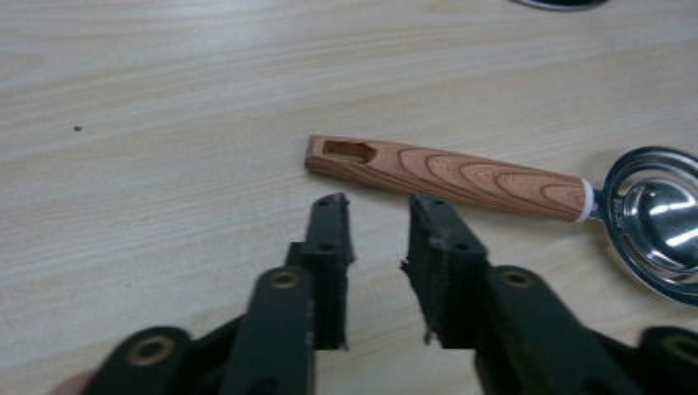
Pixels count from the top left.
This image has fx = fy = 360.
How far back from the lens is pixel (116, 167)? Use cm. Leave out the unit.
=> 16.2
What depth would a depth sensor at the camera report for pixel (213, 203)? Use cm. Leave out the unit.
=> 16.4
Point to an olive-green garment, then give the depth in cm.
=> No olive-green garment in view.
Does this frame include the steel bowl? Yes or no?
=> Yes.
